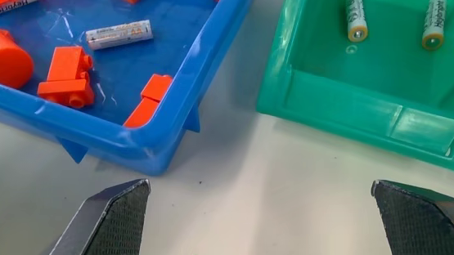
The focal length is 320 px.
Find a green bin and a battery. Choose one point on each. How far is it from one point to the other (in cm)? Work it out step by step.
Green bin: at (425, 95), depth ≈ 24.1 cm
Battery: at (110, 37), depth ≈ 25.1 cm
Difference in the image plane ≈ 24.5 cm
Depth difference = 25.1 − 24.1 = 1.0 cm
Total distance = √(difference in the image plane² + depth difference²) = √(24.5² + 1.0²) = 24.5 cm
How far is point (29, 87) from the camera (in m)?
0.241
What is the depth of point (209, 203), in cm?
20.1
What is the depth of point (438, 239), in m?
0.071
